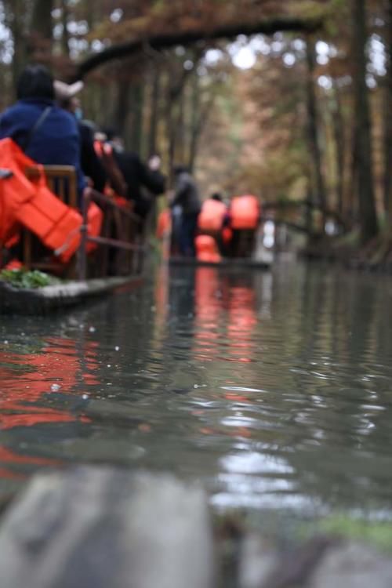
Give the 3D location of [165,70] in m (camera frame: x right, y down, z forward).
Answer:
(-0.96, -7.16, 29.52)

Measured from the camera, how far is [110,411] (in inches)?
138

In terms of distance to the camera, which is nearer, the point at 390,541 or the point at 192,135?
the point at 390,541

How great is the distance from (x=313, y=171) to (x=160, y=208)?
7251mm

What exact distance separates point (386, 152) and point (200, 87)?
17596 mm

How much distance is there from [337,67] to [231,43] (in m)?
3.56

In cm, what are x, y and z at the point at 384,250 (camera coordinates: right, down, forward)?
(444, -102, 2173)

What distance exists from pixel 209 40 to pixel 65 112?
1510 cm

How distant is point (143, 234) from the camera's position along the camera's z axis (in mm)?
14281

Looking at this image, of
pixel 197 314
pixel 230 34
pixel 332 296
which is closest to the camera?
pixel 197 314

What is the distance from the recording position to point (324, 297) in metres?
12.2

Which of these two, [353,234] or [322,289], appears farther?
[353,234]

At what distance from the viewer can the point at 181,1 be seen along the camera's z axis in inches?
860

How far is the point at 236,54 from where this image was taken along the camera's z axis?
2806cm

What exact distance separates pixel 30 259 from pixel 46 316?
1718mm

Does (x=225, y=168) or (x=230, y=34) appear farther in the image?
(x=225, y=168)

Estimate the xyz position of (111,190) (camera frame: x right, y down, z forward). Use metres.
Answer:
(-1.03, -1.27, 11.30)

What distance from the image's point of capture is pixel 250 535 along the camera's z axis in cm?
203

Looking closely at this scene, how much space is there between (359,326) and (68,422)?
4.91m

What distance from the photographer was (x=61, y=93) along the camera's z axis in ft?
30.6

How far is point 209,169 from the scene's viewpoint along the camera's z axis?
69.0 meters

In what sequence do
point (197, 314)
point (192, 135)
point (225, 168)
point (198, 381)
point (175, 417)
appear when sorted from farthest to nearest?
point (225, 168), point (192, 135), point (197, 314), point (198, 381), point (175, 417)

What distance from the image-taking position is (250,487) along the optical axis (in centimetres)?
249
